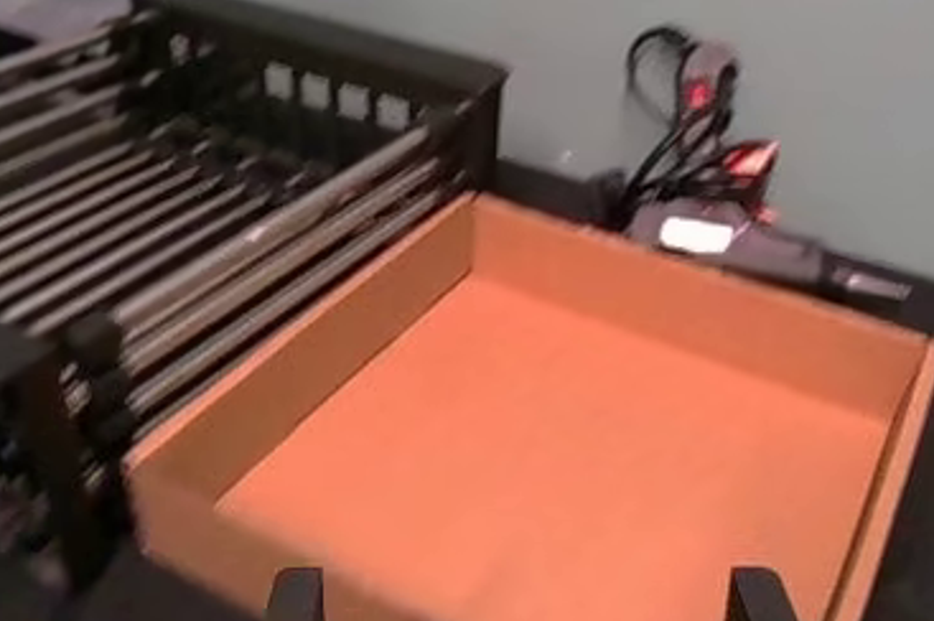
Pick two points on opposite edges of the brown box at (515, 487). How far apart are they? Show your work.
Actual size ≈ 20.2 cm
Edges: (213, 389), (864, 601)
Size in pixels = √((864 − 213)² + (601 − 389)²) = 685 px
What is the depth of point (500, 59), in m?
0.540
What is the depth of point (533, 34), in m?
0.523
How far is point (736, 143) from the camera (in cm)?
45.7
